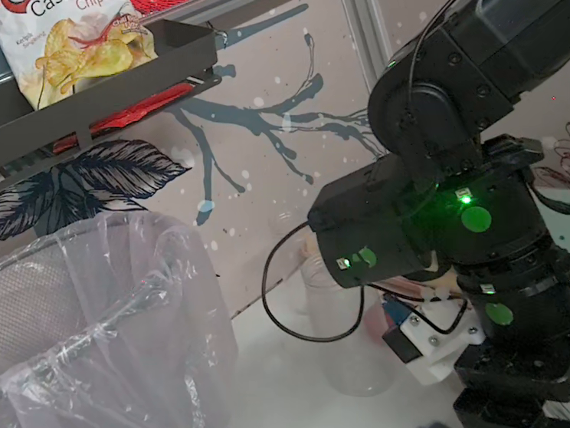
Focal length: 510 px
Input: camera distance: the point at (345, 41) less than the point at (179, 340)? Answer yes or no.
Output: no
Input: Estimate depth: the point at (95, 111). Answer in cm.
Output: The estimated depth of the point at (95, 111) from the camera is 50.1 cm.
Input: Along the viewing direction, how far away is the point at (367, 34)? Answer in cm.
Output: The distance between the camera and the point at (367, 34) comes out to 96.6 cm.
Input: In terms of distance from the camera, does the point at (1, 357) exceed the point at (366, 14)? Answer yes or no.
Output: no
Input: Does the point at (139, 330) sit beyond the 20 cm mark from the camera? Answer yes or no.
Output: yes
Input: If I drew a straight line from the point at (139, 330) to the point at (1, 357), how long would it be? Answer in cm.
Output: The distance from the point at (139, 330) to the point at (1, 357) is 22.9 cm.
